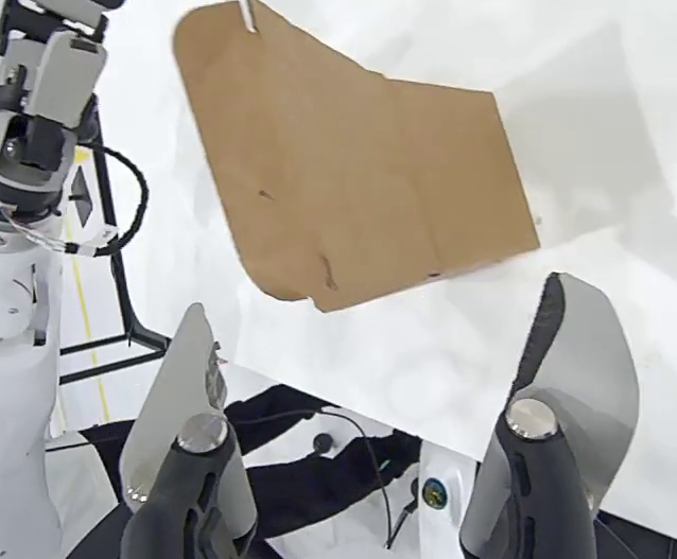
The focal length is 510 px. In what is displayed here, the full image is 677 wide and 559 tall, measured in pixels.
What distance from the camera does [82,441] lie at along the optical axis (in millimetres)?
815

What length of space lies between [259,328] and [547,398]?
410 millimetres

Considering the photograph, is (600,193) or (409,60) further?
(409,60)

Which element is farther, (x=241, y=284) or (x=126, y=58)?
(x=126, y=58)

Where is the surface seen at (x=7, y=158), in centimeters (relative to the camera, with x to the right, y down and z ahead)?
(-16.6, -6.0, 26.6)

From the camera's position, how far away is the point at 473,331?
0.938 ft

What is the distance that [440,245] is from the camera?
7.84 inches

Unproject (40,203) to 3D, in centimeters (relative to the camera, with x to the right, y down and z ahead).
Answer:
(-17.8, -4.4, 31.4)

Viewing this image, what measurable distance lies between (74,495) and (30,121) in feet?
2.224

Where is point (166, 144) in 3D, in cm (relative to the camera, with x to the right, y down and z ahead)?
(-18.5, -13.9, 55.1)

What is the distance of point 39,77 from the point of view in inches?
8.66

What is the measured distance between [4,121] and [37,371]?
231 millimetres

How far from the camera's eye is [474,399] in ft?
0.962

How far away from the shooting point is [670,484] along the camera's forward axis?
211mm

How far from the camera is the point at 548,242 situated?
9.45 inches

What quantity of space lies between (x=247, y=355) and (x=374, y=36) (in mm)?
318

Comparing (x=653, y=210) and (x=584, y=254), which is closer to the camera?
(x=653, y=210)

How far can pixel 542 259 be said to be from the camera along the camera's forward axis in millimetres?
243

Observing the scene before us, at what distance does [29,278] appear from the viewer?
1.184 feet

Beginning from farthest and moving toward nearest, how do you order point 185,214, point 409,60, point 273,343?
point 185,214, point 273,343, point 409,60

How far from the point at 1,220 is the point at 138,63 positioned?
320 mm

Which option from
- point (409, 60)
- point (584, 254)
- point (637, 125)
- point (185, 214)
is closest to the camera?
point (637, 125)

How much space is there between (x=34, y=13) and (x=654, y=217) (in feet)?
1.049
